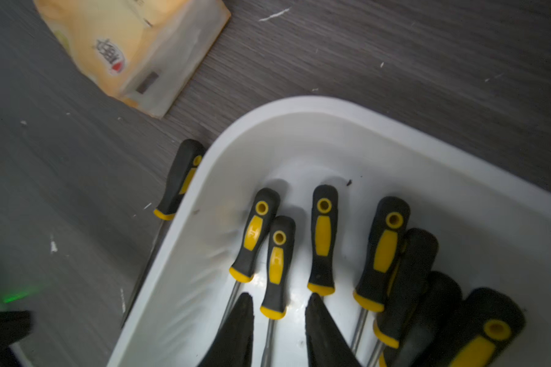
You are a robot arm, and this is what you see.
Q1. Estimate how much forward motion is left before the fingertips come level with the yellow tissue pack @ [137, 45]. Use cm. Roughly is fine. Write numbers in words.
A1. Nine centimetres.

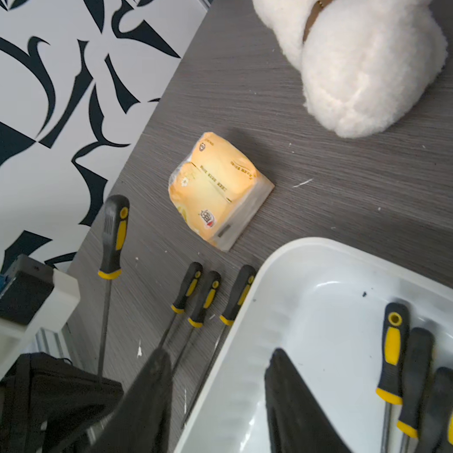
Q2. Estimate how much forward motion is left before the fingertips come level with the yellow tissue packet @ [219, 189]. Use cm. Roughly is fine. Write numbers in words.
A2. Twenty-four centimetres.

